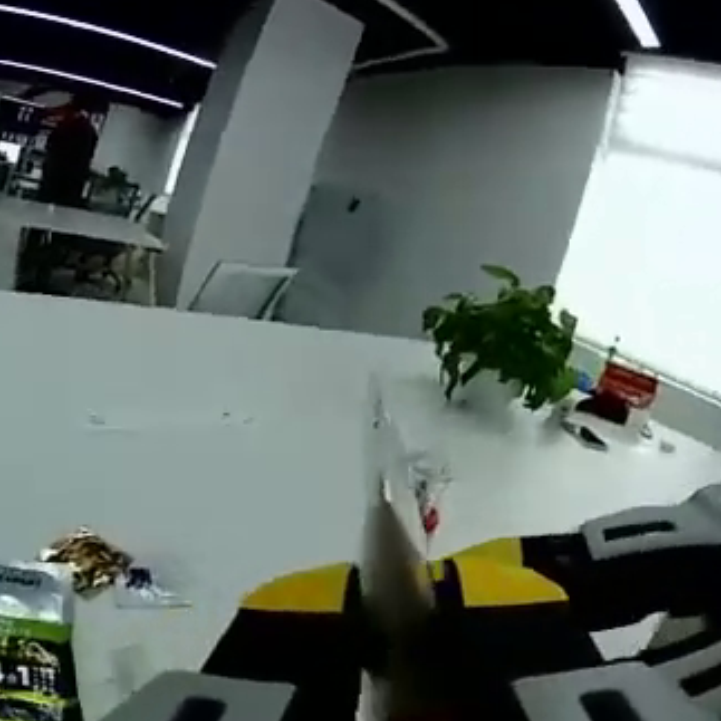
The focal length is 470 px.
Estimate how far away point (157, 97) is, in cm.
497.1
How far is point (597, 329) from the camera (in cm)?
249.2
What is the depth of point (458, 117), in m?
3.12
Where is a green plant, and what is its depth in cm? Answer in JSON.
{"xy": [507, 335], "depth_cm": 102.3}
